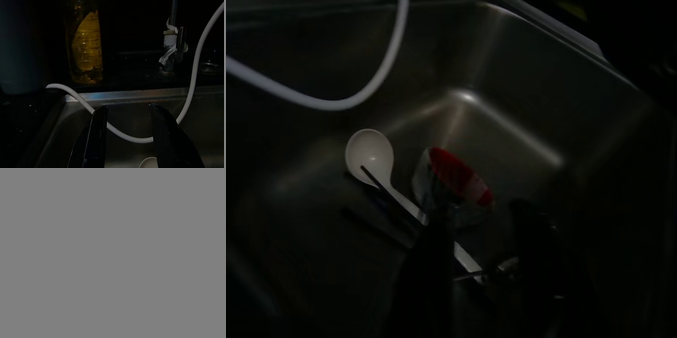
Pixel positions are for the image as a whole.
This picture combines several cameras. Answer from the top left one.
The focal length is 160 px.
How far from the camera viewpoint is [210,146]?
1.319 feet

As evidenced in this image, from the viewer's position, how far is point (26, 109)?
0.296m

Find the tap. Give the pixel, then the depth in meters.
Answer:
(172, 38), 0.367 meters

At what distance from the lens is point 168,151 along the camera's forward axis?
72 mm

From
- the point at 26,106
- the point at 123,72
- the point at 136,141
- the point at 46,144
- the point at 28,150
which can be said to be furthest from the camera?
the point at 123,72

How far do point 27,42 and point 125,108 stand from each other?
24.5cm

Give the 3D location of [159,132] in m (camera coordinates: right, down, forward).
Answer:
(0.026, 0.027, 0.089)

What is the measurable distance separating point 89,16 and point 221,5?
25.2cm

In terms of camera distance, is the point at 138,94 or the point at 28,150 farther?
the point at 138,94

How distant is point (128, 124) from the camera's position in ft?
1.250

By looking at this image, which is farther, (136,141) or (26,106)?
(136,141)

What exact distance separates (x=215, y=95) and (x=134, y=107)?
185mm

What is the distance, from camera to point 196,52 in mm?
340

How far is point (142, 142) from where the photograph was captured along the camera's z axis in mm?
354

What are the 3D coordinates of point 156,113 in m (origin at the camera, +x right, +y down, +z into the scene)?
(0.027, 0.018, 0.097)

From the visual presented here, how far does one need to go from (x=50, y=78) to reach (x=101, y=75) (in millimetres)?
120

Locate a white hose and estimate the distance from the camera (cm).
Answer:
(193,83), 35.1 cm

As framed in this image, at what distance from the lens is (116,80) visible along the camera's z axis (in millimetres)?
403

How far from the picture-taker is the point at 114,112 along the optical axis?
0.372 meters
